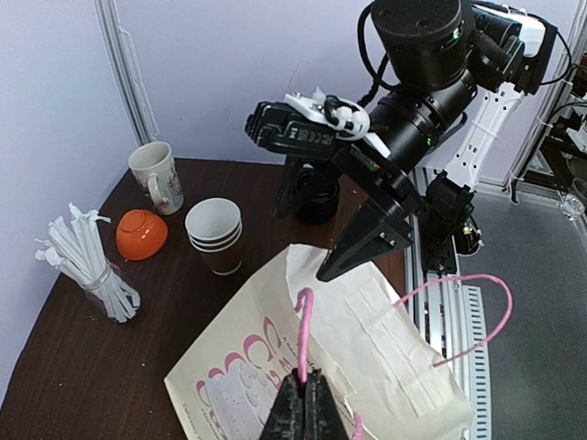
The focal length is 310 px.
Q: Hey, which is nearer the camera, pixel column 415, row 36 or pixel column 242, row 337?
A: Pixel column 415, row 36 is nearer.
Q: Along the viewing direction, how far away is pixel column 127, row 311? No need to be exact.
A: It's about 45 cm away.
Q: I'd like the distance from the camera to pixel column 382, row 37. No need to be exact.
A: Somewhere near 16 cm.
Q: Compare the depth of pixel column 220, row 144 and pixel column 280, row 313; which is closer to the camera?
A: That's pixel column 280, row 313.
Q: what depth is pixel column 110, row 109 at
No need to be exact.
A: Close to 64 cm.
Q: How far does pixel column 110, row 109 sit from pixel column 220, row 144? No need to be exact.
A: Roughly 31 cm in a straight line.
Q: Please compute the straight-line distance between pixel column 127, row 311 and pixel column 382, row 37. No need to be exact.
A: Best guess: 52 cm.
